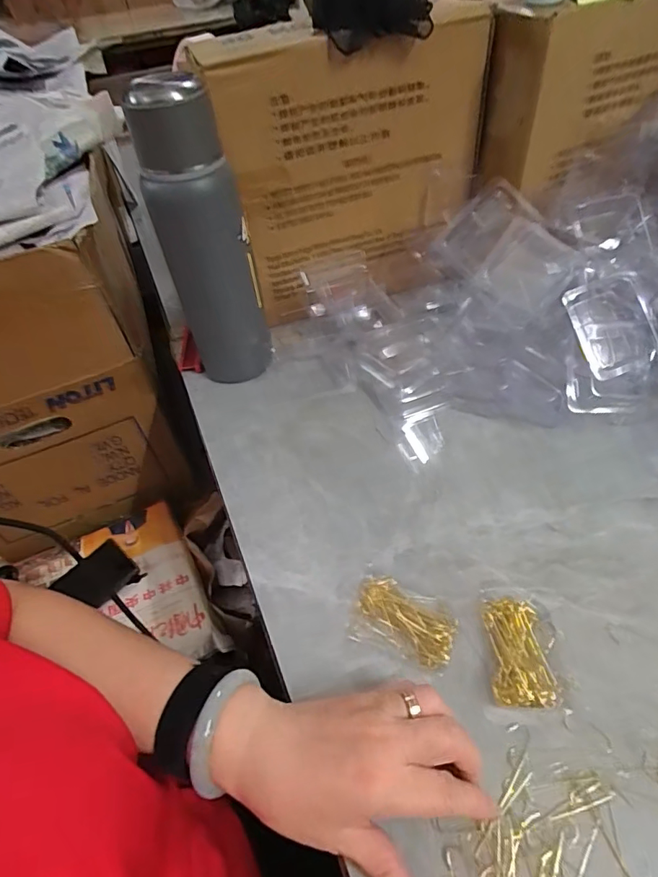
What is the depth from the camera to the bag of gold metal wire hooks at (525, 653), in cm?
32.8
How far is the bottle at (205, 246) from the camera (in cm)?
46.3
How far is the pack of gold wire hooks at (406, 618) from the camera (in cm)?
35.3
